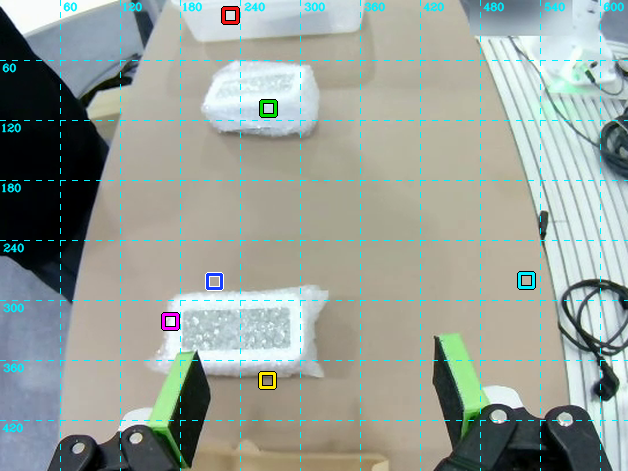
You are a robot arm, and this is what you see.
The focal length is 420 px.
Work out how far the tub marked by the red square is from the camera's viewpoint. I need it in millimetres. around 606mm
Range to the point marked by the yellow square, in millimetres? around 430mm
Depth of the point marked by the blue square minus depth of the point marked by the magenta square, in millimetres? around 77mm
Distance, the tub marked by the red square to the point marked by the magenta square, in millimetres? around 485mm
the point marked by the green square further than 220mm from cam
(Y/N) Y
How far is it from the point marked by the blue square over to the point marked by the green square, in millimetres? around 227mm
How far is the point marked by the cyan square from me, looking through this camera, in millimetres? around 457mm
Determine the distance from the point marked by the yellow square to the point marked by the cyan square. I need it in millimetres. around 321mm
